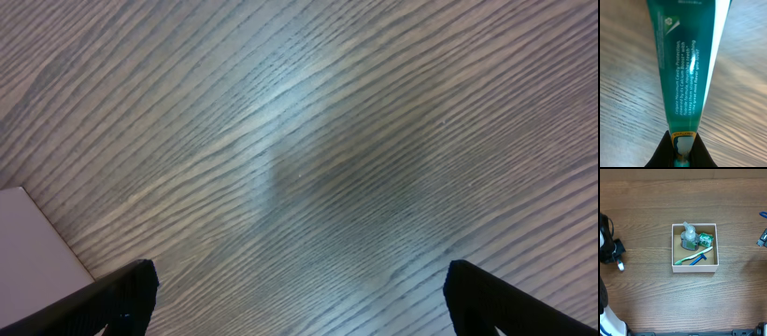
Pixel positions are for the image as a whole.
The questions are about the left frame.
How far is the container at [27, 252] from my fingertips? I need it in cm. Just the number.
24
